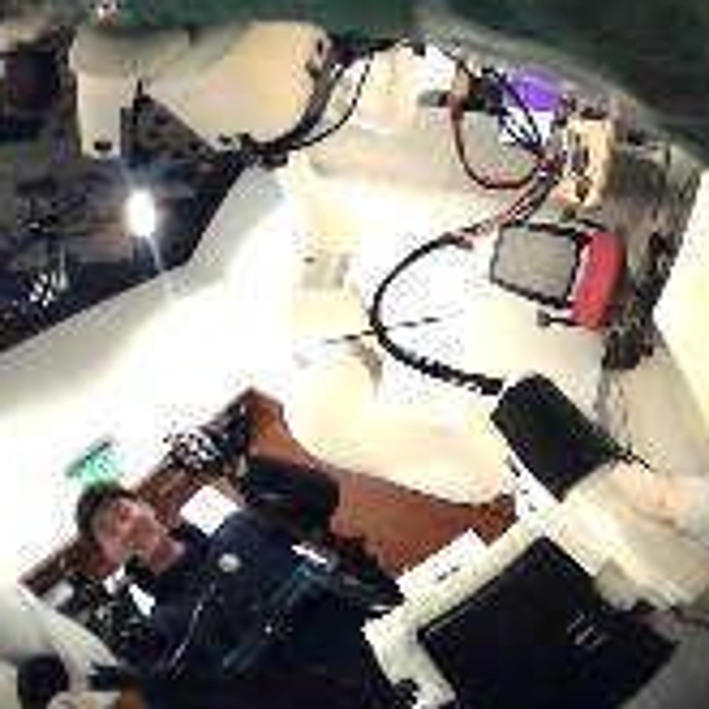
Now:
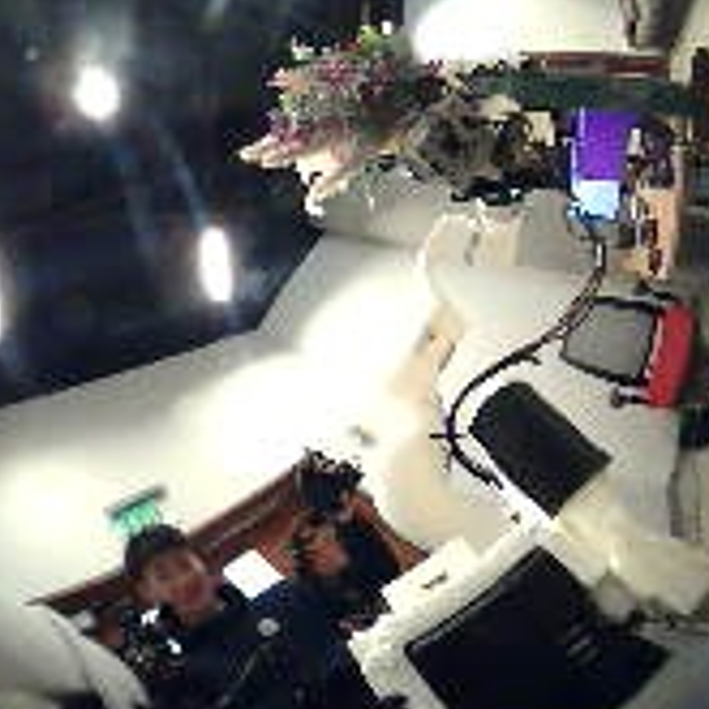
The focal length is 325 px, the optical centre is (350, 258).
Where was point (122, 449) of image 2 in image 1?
[66, 405]
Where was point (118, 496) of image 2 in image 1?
[69, 454]
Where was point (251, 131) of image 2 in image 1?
hidden
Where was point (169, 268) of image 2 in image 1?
[91, 208]
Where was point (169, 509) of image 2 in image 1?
[120, 457]
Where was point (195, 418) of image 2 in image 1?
[134, 363]
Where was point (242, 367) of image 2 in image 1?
[177, 305]
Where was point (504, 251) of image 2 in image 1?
[433, 163]
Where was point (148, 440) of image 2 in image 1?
[90, 391]
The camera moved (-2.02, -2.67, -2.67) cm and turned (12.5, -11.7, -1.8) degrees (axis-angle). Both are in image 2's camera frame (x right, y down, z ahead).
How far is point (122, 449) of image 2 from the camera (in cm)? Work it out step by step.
In image 1: (66, 405)
Lens distortion: too large to triangulate
Estimated depth ≈ 169.2 cm
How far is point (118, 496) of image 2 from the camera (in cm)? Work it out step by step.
In image 1: (69, 454)
Lens distortion: too large to triangulate
Estimated depth ≈ 135.4 cm
